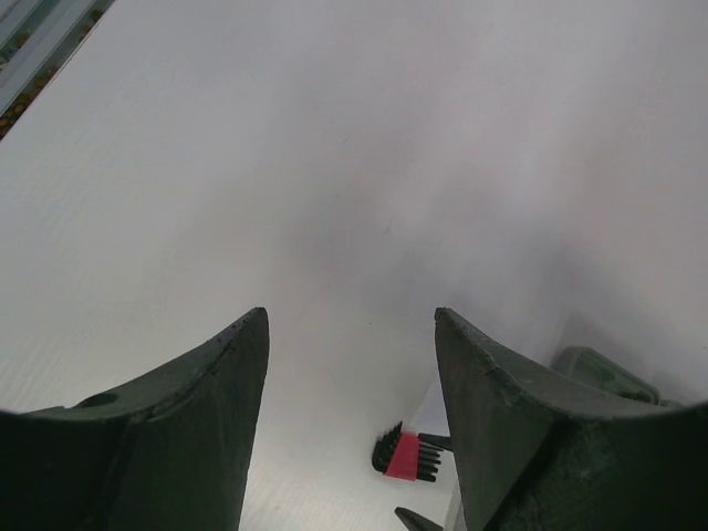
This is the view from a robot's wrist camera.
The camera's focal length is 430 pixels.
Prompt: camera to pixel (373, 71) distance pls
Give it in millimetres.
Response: 348

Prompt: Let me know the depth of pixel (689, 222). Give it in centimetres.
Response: 46.5

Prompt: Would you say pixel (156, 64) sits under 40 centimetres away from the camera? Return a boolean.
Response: True

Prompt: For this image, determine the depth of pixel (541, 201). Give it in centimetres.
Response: 40.0

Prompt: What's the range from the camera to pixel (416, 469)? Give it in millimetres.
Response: 354

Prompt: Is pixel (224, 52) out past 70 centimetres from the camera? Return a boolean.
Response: False

